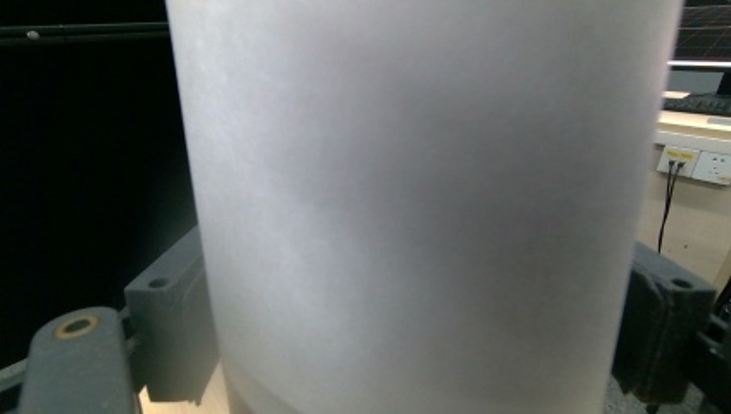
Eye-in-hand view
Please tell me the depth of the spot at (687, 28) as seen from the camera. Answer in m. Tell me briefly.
The spot at (687, 28) is at a depth of 1.339 meters.
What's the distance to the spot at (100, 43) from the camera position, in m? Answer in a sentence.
The distance between the camera and the spot at (100, 43) comes out to 0.954 meters.
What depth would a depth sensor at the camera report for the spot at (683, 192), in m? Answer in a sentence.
Measured from the camera, the spot at (683, 192) is 1.189 meters away.
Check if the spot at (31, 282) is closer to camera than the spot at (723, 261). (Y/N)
Y
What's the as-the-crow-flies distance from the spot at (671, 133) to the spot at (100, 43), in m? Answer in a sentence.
As the crow flies, the spot at (671, 133) to the spot at (100, 43) is 1.644 meters.
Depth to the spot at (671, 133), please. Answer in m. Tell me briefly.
The spot at (671, 133) sits 1.144 meters from the camera.
